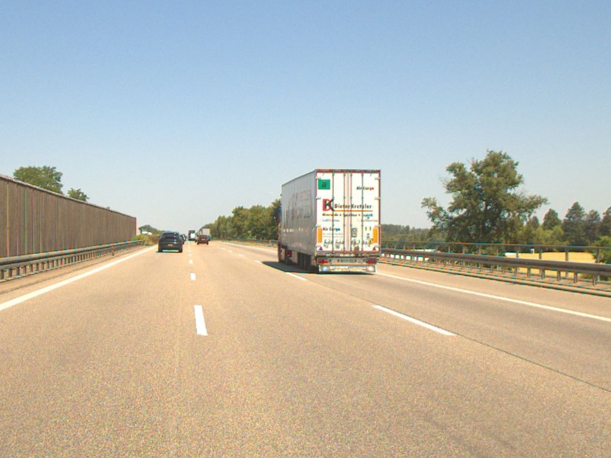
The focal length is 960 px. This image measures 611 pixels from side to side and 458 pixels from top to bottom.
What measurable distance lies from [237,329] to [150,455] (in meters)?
8.68

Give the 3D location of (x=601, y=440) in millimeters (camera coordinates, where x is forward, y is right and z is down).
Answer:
(7224, 2154, 1474)

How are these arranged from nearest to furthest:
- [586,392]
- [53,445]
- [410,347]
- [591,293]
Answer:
[53,445], [586,392], [410,347], [591,293]

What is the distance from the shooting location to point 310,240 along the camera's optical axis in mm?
39841

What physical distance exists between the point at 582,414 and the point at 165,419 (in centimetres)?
355

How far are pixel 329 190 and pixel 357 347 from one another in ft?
79.7

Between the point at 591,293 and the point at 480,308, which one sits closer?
the point at 480,308

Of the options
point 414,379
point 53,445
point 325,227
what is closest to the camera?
point 53,445

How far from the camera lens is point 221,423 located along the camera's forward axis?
7710 millimetres

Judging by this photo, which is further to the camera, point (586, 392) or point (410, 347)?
point (410, 347)

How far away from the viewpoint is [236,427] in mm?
7448

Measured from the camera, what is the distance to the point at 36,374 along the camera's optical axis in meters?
10.1

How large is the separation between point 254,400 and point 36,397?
200 centimetres

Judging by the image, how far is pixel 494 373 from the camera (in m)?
10.6

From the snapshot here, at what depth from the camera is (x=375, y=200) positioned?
1465 inches

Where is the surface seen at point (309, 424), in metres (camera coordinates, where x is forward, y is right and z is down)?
(7.80, 0.03, 1.51)

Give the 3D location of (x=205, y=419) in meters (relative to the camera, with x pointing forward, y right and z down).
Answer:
(7.87, -0.82, 1.49)

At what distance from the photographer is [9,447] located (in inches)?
261

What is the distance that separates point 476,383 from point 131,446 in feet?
14.2

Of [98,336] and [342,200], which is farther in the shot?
[342,200]

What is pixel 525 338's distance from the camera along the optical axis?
14367mm

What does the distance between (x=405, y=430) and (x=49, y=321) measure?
1002 centimetres

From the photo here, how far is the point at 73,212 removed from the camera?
179 ft
